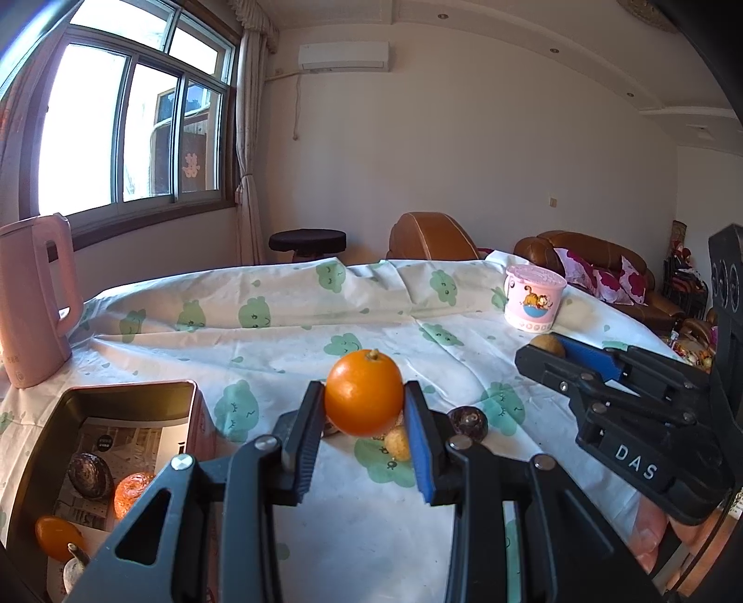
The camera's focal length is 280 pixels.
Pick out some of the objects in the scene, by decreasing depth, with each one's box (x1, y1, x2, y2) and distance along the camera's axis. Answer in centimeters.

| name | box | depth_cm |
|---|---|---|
| black round stool | [268, 229, 346, 263] | 194.6 |
| brown leather sofa | [386, 212, 479, 261] | 131.9 |
| pink plastic bucket | [504, 265, 567, 333] | 35.5 |

